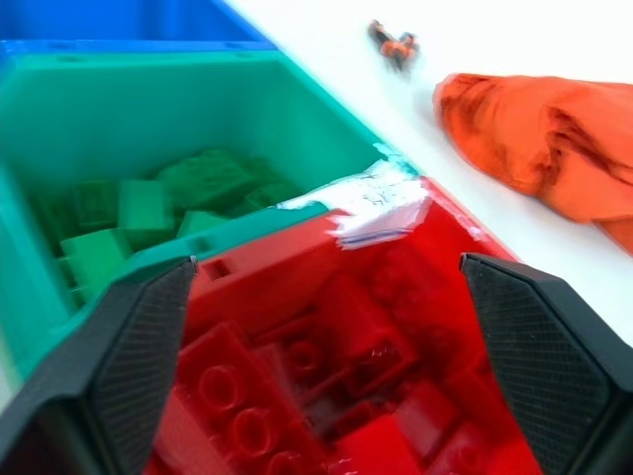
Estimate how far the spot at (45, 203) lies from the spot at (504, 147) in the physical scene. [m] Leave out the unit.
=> 0.358
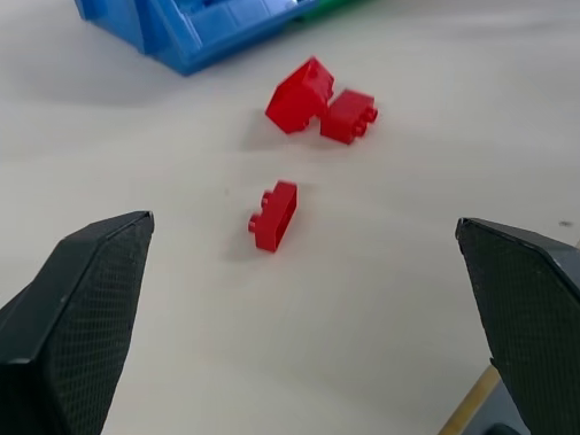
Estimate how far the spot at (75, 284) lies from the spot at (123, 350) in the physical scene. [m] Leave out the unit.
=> 0.024
